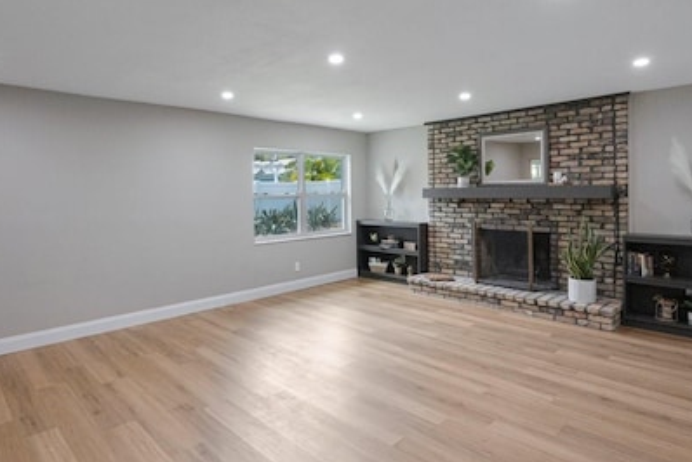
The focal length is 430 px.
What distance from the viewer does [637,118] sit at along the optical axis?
4605 mm

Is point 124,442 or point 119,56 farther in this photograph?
point 119,56

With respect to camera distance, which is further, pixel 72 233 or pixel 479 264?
pixel 479 264

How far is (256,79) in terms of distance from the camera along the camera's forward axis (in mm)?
3647

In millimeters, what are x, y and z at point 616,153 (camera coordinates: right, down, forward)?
(2890, -859, 4731)

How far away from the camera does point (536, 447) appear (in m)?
2.43

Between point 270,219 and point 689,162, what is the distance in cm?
471

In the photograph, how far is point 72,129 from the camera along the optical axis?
404 cm

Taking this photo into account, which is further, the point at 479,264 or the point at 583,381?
the point at 479,264

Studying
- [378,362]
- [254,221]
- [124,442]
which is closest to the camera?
[124,442]

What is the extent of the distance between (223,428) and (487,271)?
418 centimetres

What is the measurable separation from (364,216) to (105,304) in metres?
4.12

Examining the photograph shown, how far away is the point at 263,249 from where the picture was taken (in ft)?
18.9

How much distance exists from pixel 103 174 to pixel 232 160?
1.54 metres

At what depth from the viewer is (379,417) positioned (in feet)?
8.89

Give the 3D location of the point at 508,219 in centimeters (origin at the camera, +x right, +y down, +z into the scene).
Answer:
(205, -17, 561)

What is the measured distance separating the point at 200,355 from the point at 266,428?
1.36 m

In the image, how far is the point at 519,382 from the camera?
320 centimetres

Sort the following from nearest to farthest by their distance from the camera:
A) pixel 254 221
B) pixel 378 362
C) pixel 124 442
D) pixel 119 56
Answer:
pixel 124 442 → pixel 119 56 → pixel 378 362 → pixel 254 221

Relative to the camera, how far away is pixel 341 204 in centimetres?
701

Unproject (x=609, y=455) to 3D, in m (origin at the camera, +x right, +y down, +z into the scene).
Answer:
(1.33, 1.13, 2.36)

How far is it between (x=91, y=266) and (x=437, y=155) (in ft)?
15.2

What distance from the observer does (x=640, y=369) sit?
3.47 meters
